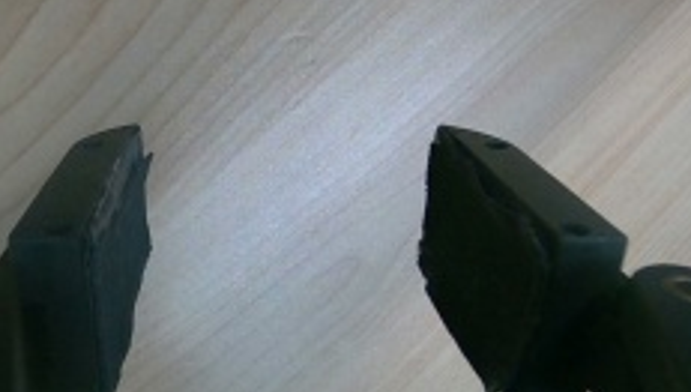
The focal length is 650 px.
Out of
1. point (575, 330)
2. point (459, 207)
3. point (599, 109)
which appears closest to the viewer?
point (575, 330)

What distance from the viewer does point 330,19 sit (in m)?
0.197

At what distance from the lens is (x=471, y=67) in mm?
218

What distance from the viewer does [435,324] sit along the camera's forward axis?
215mm

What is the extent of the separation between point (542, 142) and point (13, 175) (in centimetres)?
16.8

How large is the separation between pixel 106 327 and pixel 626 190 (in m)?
0.211

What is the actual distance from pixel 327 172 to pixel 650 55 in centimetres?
13.1

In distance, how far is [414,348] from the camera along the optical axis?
0.212m

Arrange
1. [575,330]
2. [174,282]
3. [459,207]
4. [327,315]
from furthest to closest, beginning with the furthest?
1. [327,315]
2. [174,282]
3. [459,207]
4. [575,330]

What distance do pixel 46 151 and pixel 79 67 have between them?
24 millimetres

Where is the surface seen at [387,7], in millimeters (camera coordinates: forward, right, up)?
(204, 12, 58)

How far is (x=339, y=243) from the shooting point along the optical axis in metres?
0.200

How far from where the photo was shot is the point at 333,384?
0.201 meters

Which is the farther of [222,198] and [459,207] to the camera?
[222,198]

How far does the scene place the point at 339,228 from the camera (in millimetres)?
200

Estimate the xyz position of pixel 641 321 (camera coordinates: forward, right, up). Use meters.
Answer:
(0.076, 0.031, -0.014)

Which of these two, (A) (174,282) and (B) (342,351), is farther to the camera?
(B) (342,351)

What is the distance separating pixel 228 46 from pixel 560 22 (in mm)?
117

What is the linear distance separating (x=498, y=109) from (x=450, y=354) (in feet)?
0.268

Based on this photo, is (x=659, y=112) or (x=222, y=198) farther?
(x=659, y=112)

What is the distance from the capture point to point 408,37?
208 mm

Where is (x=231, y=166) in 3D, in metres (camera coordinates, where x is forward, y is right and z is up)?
(0.185, -0.033, 0.009)

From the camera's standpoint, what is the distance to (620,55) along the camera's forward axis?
0.244 metres
